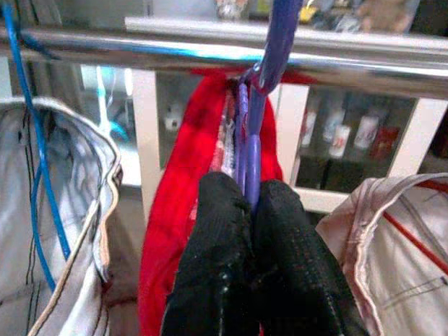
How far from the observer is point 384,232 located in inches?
10.90

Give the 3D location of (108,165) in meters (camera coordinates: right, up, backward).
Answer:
(-0.079, 0.002, -0.199)

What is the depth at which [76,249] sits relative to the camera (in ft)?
0.534

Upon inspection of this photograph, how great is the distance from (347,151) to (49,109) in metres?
0.736

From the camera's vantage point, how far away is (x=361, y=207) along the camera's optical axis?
0.282m

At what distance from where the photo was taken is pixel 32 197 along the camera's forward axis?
274mm

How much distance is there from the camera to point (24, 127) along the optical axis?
256 millimetres

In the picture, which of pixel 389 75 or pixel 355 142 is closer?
pixel 389 75

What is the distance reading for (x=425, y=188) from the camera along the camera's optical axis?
0.254 metres

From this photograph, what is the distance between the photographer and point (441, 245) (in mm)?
245

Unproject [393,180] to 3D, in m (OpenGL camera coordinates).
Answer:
(0.154, -0.012, -0.265)

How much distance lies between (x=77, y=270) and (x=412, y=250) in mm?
270

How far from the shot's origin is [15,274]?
0.296m

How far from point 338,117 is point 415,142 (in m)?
0.184

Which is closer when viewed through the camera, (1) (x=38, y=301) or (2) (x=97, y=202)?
(2) (x=97, y=202)

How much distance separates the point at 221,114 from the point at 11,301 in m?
0.302

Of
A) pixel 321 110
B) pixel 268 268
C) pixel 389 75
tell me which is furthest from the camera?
pixel 321 110

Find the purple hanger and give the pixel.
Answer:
(263, 95)

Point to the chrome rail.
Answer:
(398,61)
